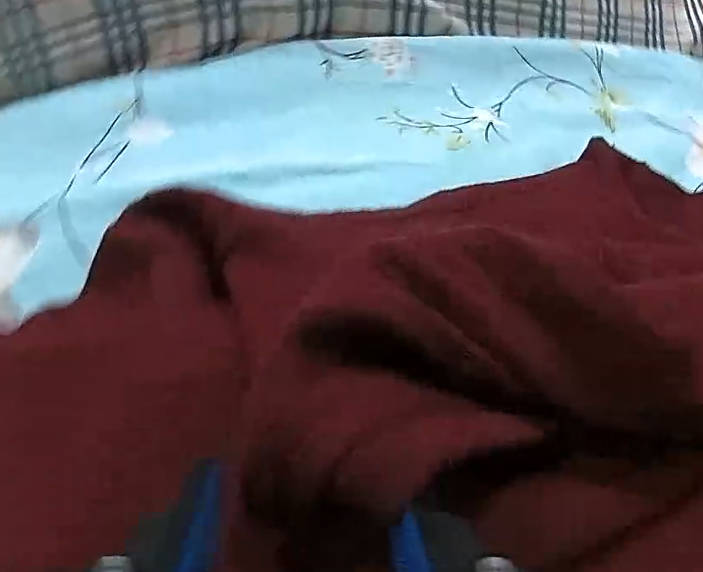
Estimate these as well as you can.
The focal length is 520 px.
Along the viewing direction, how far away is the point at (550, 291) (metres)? Looks like 0.143 m.
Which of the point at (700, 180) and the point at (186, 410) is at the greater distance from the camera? The point at (700, 180) is further away.
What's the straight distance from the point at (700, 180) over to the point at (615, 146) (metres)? I'd say 0.077 m.
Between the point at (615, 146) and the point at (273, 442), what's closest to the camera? The point at (273, 442), by the look of it.
